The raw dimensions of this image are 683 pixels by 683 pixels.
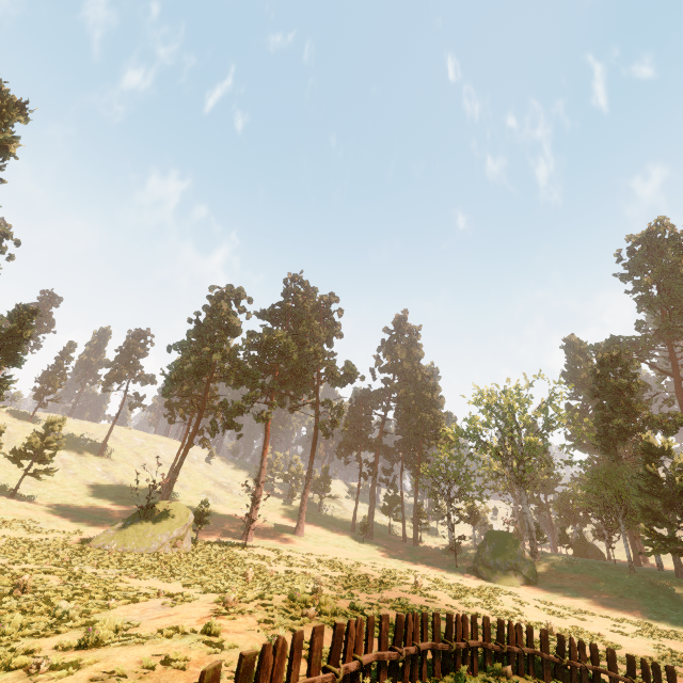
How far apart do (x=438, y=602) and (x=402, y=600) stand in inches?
121

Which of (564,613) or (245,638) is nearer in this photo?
(245,638)

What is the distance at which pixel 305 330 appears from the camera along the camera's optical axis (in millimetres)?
49094

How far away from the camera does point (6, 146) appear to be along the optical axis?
2905cm

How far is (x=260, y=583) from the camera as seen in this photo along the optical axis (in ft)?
66.1

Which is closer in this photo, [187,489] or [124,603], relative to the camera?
[124,603]

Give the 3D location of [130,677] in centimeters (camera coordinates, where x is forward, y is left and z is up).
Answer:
(523, 323, -514)

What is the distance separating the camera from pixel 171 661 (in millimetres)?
5770

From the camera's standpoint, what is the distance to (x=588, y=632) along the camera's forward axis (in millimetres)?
21047

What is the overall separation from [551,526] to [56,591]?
78086 mm

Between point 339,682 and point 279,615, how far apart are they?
4843 mm

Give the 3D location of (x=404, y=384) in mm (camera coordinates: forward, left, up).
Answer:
(63875, -11877, -8084)

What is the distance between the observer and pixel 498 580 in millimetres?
35031

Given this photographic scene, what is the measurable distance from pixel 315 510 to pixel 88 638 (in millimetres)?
65405

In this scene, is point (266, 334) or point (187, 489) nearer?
point (266, 334)

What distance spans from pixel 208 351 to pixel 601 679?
3828 cm

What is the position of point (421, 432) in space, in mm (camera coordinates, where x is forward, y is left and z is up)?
(57000, -13270, -15230)

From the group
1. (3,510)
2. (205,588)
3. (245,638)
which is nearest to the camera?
(245,638)

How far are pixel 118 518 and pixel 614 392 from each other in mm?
60002

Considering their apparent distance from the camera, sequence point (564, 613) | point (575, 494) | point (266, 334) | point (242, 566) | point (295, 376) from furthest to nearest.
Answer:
1. point (575, 494)
2. point (295, 376)
3. point (266, 334)
4. point (564, 613)
5. point (242, 566)

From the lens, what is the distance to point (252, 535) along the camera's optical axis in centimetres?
3788

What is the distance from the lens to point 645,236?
5981 centimetres

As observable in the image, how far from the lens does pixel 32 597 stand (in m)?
12.2
